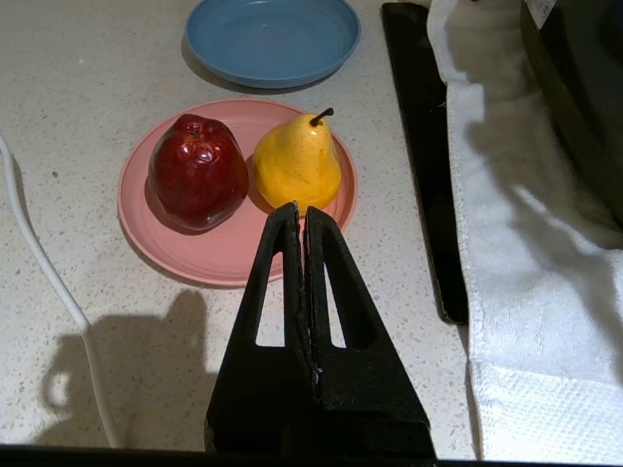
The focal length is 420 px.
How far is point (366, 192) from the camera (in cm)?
34.7
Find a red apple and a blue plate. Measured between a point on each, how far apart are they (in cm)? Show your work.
Red apple: pixel (197, 163), depth ≈ 25.9 cm
Blue plate: pixel (272, 44), depth ≈ 45.0 cm
Gap across the image ≈ 17.3 cm
Depth gap = 45.0 - 25.9 = 19.1 cm
Straight-line distance = sqrt(gap across the image^2 + depth gap^2) = sqrt(17.3^2 + 19.1^2) = 25.8 cm
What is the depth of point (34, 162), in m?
0.35
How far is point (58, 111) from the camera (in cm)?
38.8
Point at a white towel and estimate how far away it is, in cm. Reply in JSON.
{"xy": [566, 277], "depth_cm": 29.8}
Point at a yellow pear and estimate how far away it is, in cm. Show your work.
Location: (295, 157)
Edges: (254, 169), (337, 159)
Apparent size = sqrt((337 - 254)^2 + (169 - 159)^2) = 84 px
True size ≈ 5.8 cm
Depth = focal length * true size / apparent size = 420 * 5.8 / 84 = 29.0 cm
